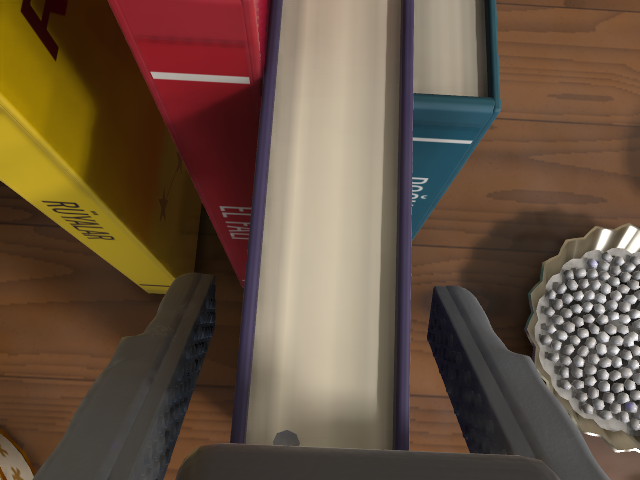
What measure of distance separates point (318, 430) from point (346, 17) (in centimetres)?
8.9

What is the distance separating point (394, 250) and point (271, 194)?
2.8 cm

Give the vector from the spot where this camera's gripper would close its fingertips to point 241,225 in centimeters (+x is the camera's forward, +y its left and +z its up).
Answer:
(6.0, 3.1, 2.5)

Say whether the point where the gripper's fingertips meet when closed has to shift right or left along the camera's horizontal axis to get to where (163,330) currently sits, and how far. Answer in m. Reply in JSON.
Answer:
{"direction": "left", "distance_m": 0.035}

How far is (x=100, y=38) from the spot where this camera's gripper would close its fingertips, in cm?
10.7

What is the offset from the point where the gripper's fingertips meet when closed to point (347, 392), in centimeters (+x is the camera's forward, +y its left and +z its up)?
(-5.7, -0.4, -1.0)

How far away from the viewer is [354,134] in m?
0.125

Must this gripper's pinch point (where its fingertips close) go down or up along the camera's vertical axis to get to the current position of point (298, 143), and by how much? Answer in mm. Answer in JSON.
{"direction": "up", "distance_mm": 39}

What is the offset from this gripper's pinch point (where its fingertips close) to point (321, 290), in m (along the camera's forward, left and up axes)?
(-0.052, 0.001, 0.009)

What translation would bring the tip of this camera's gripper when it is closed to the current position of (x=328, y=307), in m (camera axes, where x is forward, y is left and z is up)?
(-0.053, -0.001, 0.006)

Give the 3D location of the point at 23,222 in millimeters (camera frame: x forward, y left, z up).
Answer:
(359, 181, 11)

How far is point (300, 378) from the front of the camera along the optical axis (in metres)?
0.111

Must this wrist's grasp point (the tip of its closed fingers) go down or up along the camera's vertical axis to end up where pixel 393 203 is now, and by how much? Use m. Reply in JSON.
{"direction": "up", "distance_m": 0.026}

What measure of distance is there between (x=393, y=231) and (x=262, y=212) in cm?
2.7

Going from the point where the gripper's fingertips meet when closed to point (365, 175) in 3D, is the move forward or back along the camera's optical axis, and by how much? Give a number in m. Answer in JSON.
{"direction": "back", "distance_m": 0.045}

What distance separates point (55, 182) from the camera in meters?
0.174

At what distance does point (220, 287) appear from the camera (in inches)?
13.85

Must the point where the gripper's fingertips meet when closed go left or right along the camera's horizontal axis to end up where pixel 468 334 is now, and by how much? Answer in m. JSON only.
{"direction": "right", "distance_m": 0.034}

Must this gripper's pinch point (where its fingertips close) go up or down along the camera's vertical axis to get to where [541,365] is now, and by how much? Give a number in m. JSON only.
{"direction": "down", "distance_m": 0.051}

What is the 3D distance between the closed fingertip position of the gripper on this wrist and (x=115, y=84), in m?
0.103
